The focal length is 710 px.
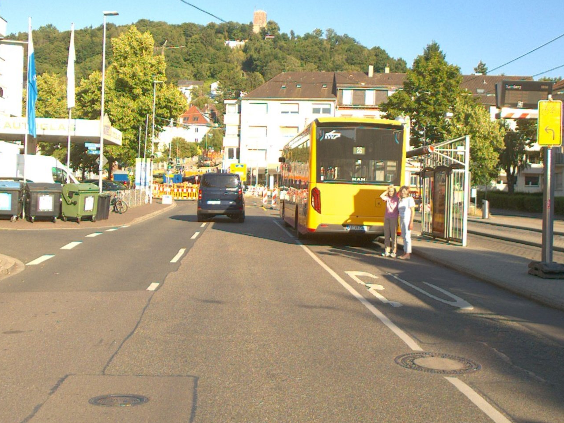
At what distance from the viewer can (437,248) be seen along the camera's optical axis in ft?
57.8

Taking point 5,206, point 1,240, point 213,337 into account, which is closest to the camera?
point 213,337

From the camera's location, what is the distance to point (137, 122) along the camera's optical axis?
197 ft

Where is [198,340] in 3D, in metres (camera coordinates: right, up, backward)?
(-0.84, -1.24, -7.24)

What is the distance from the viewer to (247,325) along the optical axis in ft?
26.4

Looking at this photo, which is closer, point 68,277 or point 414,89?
point 68,277

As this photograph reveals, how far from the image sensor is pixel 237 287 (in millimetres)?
11368

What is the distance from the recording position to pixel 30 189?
1033 inches

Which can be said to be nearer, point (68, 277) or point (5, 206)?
point (68, 277)

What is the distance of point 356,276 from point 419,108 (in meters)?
48.4

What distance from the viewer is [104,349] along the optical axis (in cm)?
671

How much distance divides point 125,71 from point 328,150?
44.1m

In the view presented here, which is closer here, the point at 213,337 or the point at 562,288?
the point at 213,337

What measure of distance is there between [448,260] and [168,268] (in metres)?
5.92

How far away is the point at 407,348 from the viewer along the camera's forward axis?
7.12 m

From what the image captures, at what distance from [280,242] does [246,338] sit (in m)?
12.4

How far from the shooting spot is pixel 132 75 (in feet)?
196

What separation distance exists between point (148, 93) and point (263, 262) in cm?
4903

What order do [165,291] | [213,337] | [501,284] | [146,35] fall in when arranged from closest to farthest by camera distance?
[213,337] → [165,291] → [501,284] → [146,35]

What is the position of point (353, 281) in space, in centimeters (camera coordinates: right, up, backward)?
(121, -112, -1223)

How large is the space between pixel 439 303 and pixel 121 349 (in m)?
5.01

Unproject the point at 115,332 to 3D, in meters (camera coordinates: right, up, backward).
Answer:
(-1.76, -1.22, -7.50)

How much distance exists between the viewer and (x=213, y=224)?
91.2 feet
